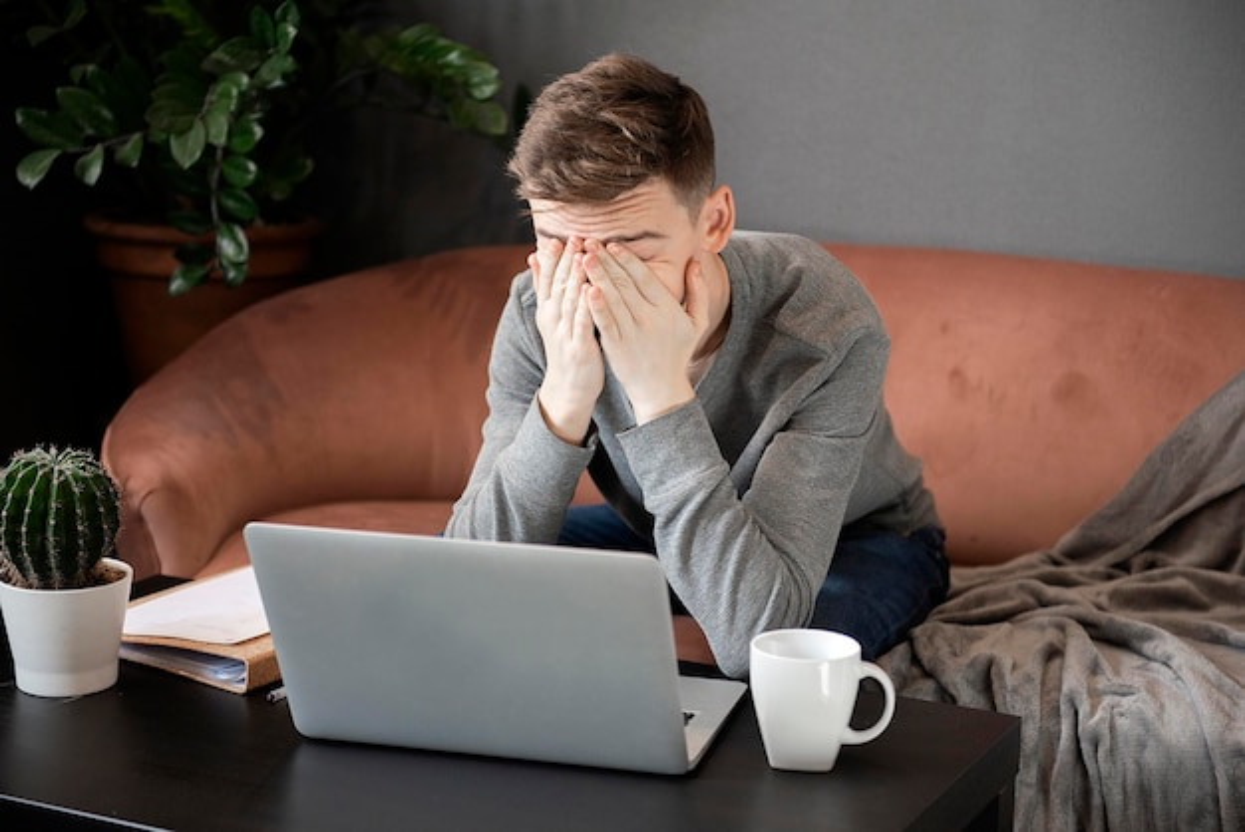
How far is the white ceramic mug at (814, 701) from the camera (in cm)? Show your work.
Opposite edges: (752, 700), (896, 700)
Real span ≈ 10.4 cm
Apparent span = 896 − 752 = 144 px
Focal length ≈ 1760 px
Depth = focal length × real span ÷ apparent span = 1760 × 10.4 ÷ 144 = 127.1 cm
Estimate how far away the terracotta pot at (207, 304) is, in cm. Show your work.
Opposite edges: (85, 225), (317, 225)
Real span ≈ 39.0 cm
Apparent span = 317 − 85 = 232 px
Depth = focal length × real span ÷ apparent span = 1760 × 39.0 ÷ 232 = 295.9 cm
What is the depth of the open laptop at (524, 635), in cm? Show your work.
Opposite edges: (272, 641), (745, 685)
Real span ≈ 35.0 cm
Apparent span = √((745 − 272)² + (685 − 641)²) = 475 px
Depth = focal length × real span ÷ apparent span = 1760 × 35.0 ÷ 475 = 129.7 cm
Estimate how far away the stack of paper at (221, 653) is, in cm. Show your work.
Opposite edges: (120, 653), (276, 653)
Real span ≈ 13.7 cm
Apparent span = 276 − 120 = 156 px
Depth = focal length × real span ÷ apparent span = 1760 × 13.7 ÷ 156 = 154.6 cm
